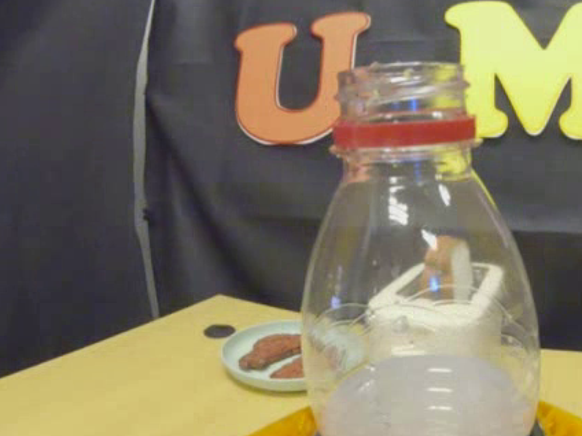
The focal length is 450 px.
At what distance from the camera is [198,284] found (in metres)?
1.094

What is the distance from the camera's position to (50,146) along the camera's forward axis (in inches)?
38.03

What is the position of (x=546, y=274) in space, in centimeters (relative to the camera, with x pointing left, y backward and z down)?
(-39.3, -61.3, 10.3)

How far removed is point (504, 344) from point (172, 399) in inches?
21.80

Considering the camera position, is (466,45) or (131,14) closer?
(466,45)

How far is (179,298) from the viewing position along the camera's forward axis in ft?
3.746

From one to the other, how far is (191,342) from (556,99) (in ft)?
2.448

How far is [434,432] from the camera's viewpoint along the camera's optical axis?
87mm

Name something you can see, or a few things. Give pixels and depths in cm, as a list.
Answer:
- bottle (420,366): 8.8 cm
- plate (231,361): 60.7 cm
- table (84,435): 45.8 cm

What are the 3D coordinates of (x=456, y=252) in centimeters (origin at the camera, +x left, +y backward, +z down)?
(-3.3, -8.7, 0.8)

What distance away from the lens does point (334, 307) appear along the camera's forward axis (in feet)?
0.319

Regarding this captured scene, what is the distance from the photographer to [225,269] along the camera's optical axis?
104.6 centimetres

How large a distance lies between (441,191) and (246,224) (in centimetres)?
89.3

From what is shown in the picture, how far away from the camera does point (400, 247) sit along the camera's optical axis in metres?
0.090

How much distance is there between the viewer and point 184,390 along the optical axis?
0.561m

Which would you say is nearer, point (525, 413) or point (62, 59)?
point (525, 413)

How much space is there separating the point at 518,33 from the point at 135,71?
37.93 inches

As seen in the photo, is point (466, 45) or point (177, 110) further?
point (177, 110)
